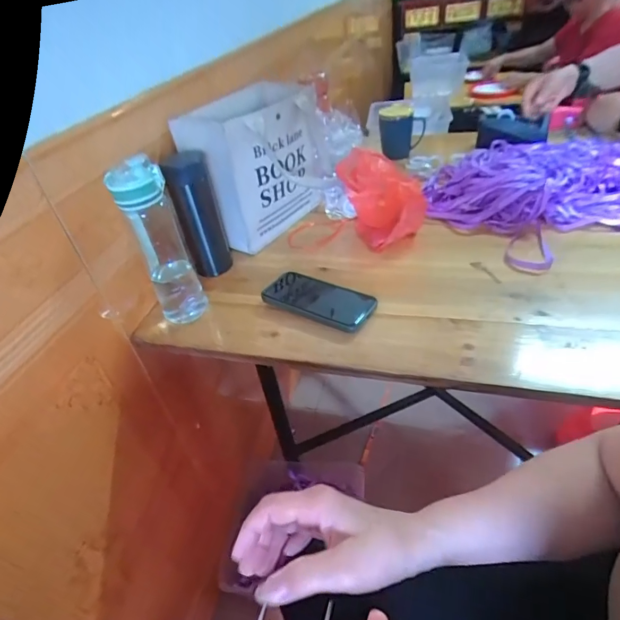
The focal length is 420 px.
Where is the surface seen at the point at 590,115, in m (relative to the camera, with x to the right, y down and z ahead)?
(0.730, -0.505, 1.088)

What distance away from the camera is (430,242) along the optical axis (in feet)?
2.359

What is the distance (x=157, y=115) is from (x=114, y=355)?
388mm

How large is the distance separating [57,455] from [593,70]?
1.332 meters

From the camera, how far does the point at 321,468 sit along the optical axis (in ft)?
3.711

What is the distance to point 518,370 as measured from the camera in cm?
50.1

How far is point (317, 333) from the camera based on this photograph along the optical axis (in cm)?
57.6

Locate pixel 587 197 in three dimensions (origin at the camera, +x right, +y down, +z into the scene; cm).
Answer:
(47.6, -19.3, 71.8)

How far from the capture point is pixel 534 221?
709mm

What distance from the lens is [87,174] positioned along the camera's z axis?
77.6 centimetres

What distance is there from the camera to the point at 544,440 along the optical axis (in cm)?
118.6

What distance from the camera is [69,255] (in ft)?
1.697

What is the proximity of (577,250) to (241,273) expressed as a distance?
0.540m

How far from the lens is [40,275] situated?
0.470 metres

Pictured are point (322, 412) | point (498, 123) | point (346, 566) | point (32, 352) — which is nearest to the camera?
point (346, 566)

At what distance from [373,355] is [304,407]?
933 mm

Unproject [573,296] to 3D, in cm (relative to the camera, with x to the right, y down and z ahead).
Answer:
(36.4, -1.9, 57.7)

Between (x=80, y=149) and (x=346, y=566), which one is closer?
(x=346, y=566)

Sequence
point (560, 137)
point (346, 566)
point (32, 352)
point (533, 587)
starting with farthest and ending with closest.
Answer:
1. point (560, 137)
2. point (32, 352)
3. point (533, 587)
4. point (346, 566)

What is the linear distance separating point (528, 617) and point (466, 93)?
8.184 ft

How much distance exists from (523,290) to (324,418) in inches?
34.99

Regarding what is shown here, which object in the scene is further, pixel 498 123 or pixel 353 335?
pixel 498 123

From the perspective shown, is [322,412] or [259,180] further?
[322,412]
